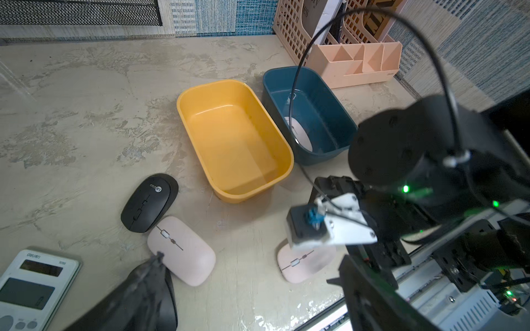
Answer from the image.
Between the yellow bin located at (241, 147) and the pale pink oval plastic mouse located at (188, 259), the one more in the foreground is the pale pink oval plastic mouse.
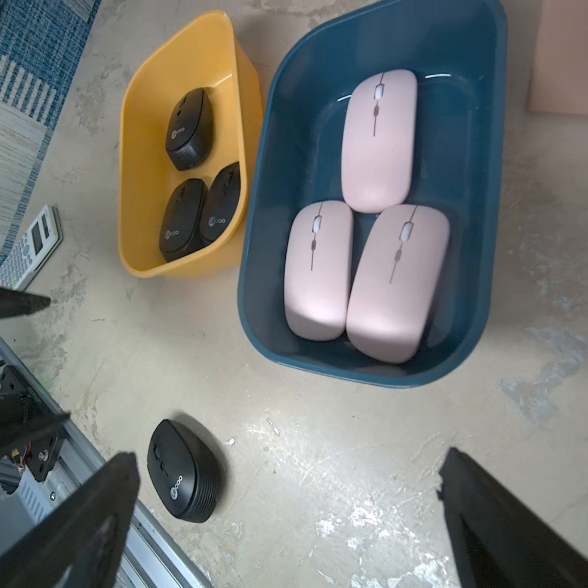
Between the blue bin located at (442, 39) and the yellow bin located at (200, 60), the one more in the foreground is the blue bin.
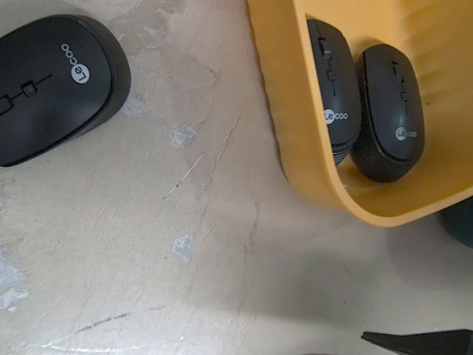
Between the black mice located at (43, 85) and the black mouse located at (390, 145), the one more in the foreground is the black mice.
